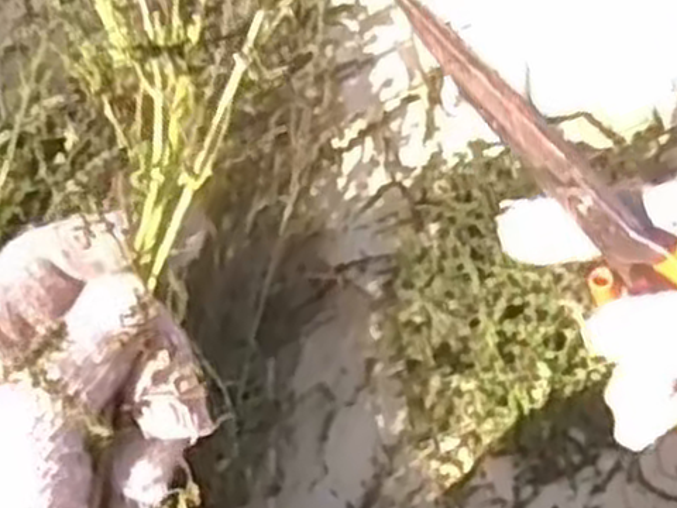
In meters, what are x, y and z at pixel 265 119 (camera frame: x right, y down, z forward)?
(-0.049, -0.091, 0.741)

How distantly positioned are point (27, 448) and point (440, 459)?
0.47 metres

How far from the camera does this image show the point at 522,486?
2.395 feet

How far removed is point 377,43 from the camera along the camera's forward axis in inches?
33.27

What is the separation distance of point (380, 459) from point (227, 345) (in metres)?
0.13

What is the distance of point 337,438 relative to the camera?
2.414 ft

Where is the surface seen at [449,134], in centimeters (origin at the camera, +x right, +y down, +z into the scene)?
(8.6, -9.1, 82.4)

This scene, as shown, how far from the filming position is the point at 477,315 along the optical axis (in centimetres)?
75.3

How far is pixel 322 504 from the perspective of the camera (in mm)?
717

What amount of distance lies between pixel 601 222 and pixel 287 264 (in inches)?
18.41

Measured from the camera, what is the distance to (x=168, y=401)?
321mm

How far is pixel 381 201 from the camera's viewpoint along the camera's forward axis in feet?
2.61

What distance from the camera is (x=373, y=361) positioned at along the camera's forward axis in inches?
29.61

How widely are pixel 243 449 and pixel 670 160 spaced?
0.40 m

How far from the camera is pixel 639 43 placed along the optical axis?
0.84 meters

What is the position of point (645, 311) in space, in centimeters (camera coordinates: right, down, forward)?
(9.2, 1.7, 31.4)
